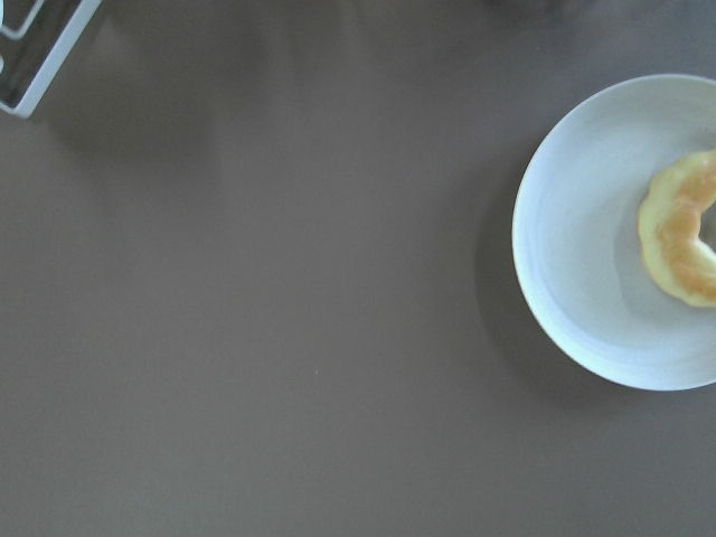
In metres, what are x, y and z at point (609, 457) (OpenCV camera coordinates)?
(0.173, 0.128, 0.359)

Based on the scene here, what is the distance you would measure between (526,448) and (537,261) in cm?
12.9

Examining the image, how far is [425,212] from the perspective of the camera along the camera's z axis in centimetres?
34.8

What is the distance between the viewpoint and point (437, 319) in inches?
13.90

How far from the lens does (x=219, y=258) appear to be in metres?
0.351

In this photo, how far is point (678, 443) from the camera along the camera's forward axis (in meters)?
0.358

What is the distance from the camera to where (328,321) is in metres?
0.353

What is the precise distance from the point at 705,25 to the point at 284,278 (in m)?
0.325

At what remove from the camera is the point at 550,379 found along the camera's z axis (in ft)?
1.167

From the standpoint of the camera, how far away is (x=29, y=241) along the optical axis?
13.78 inches

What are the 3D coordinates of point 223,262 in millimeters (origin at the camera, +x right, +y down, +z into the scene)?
(-91, -6, 351)

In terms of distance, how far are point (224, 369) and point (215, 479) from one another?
0.077 m

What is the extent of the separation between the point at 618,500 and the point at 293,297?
266 mm

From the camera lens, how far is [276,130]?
0.345 m

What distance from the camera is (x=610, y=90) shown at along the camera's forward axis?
1.098 ft

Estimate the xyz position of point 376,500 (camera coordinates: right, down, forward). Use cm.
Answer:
(1.2, 15.9, 36.1)

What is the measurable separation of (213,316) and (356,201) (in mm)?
124

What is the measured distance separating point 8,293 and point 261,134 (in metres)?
0.203
